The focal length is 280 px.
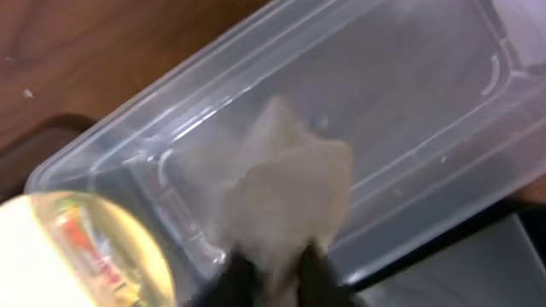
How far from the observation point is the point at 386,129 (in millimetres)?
227

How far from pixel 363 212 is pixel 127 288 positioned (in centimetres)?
21.7

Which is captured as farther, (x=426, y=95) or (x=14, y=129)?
(x=14, y=129)

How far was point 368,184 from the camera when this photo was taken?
23.4cm

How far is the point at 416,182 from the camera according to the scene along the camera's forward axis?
0.232 metres

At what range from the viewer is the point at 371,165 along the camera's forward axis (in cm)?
23.1

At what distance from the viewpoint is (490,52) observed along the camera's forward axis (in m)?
0.217

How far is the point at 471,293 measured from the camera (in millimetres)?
242

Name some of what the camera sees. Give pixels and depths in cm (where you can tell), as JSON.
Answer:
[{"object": "tub", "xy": [419, 85], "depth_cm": 22.2}, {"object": "napkin", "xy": [290, 188]}]

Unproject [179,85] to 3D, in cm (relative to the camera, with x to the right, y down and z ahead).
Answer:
(-7.7, -5.6, 23.3)

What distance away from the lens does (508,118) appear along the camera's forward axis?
22.4cm

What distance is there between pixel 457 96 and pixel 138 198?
27.7cm

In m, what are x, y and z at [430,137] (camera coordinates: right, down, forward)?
(0.132, -0.012, 0.227)

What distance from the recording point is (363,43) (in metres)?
0.219

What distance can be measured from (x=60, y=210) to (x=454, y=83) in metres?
0.345

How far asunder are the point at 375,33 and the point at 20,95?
31.0 centimetres
